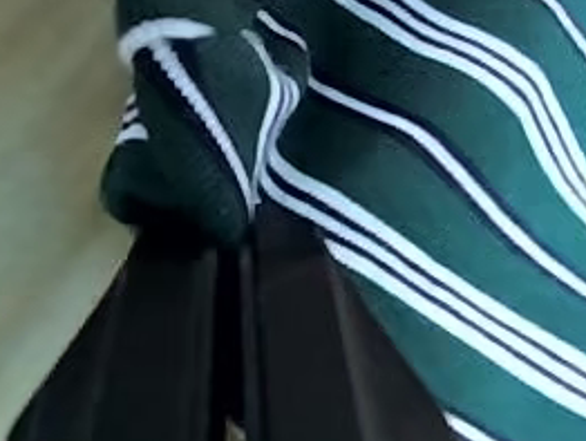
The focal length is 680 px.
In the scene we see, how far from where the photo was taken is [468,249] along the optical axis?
12.1 cm

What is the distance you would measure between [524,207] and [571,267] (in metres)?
0.015

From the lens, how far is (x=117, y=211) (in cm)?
8.4

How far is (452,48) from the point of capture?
0.124 metres

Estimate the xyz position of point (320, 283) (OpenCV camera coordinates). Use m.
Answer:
(0.003, 0.007, 0.076)

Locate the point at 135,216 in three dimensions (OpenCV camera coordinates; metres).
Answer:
(-0.020, -0.001, 0.083)

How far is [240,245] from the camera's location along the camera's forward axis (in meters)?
0.082

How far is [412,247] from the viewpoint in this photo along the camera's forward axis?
116 millimetres

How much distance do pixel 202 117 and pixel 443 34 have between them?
0.197 ft

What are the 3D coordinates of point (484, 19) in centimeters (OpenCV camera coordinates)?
(3.6, -3.8, 13.0)

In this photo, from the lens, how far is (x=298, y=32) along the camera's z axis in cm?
11.2

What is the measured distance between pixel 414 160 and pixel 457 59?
22 mm

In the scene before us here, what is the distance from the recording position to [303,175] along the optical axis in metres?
0.106

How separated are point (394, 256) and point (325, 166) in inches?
0.74

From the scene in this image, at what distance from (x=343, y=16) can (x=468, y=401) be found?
0.068 m

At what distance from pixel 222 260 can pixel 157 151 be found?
0.65 inches

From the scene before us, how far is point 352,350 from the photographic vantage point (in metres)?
0.070

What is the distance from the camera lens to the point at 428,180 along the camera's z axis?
0.118m
